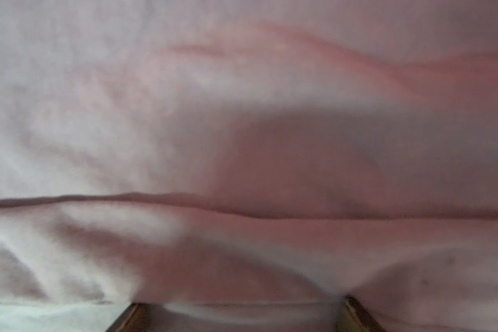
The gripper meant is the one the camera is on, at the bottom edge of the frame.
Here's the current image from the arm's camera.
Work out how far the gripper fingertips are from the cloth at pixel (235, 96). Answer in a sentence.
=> From the fingertips, the distance to the cloth at pixel (235, 96) comes to 73 millimeters.
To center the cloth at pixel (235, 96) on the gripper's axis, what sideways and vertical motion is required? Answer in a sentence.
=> To line the gripper up with the cloth at pixel (235, 96) in its own frame, it should move 3 millimeters to the left and 67 millimeters up.
